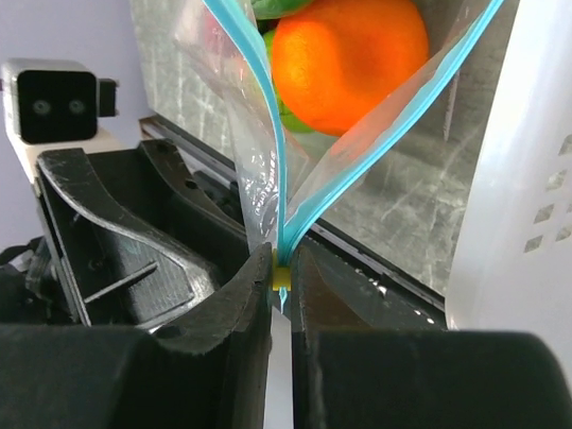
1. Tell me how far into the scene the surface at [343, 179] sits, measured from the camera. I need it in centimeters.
14.4 centimeters.
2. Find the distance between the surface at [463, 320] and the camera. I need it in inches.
5.1 inches.
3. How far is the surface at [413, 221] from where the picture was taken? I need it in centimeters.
27.6 centimeters.
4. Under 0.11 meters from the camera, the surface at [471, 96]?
No.
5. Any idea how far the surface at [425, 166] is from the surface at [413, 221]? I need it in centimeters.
4.2 centimeters.
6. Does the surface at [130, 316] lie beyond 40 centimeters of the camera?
No.
